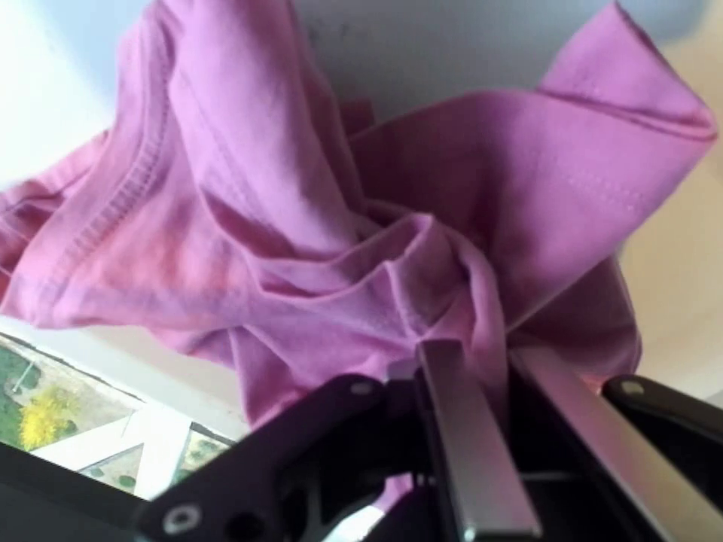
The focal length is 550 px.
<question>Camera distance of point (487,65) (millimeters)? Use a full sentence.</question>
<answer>Relative to the camera, point (487,65) sits at a depth of 165 mm.</answer>
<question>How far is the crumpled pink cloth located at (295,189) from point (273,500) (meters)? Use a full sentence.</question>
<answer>The distance of the crumpled pink cloth located at (295,189) from point (273,500) is about 0.071 m.</answer>
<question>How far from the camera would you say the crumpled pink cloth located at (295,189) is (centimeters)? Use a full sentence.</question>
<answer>Looking through the camera, the crumpled pink cloth located at (295,189) is about 13.0 cm away.</answer>
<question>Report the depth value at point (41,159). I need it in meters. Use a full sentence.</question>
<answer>In this image, the depth of point (41,159) is roughly 0.187 m.</answer>
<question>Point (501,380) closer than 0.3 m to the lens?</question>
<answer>yes</answer>
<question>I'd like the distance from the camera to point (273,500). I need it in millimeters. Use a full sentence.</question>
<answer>The distance from the camera to point (273,500) is 84 mm.</answer>
